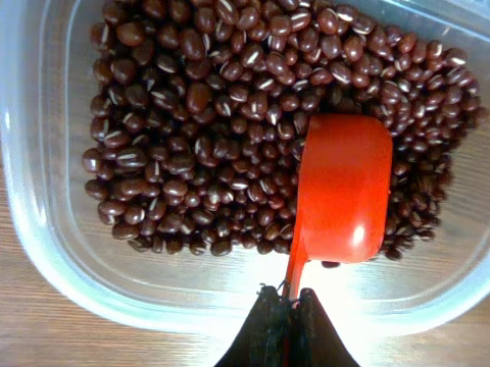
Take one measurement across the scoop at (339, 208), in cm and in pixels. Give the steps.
Real span ≈ 2.8 cm
Endpoints: (297, 203), (385, 215)
Span in pixels = √((385 - 297)² + (215 - 203)²) = 89 px
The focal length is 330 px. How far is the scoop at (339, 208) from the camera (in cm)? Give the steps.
Distance = focal length × real span / span in pixels = 330 × 2.8 / 89 = 10.4 cm
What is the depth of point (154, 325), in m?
0.20
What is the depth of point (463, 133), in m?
0.13
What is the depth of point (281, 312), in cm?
7.8
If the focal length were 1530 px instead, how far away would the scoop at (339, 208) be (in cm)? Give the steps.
Distance = focal length × real span / span in pixels = 1530 × 2.8 / 89 = 48.1 cm
